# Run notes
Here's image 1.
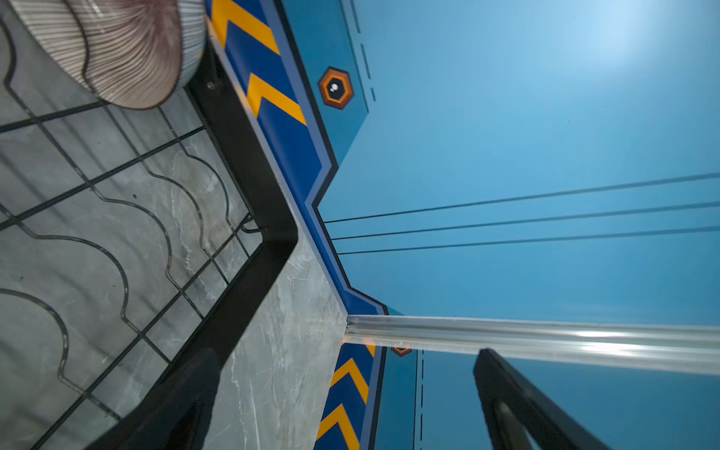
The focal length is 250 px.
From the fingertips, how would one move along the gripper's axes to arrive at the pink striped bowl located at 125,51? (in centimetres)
Left by 15.4 cm, up by 10.5 cm, forward by 14.5 cm
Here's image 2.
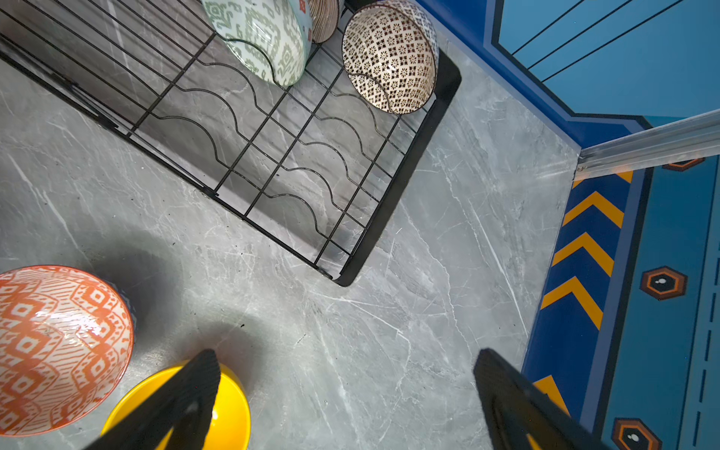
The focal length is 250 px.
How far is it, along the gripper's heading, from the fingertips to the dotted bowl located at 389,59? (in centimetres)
Roughly 31.3 cm
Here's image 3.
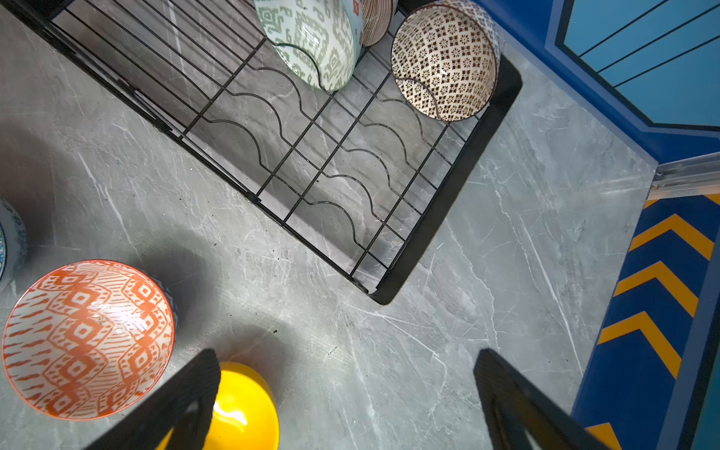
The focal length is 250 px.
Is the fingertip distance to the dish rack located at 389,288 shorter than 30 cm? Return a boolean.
True
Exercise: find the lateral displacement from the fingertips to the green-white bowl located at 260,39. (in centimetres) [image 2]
Left by 9.9 cm
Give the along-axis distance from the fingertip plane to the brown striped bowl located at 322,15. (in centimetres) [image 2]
Roughly 25.4 cm
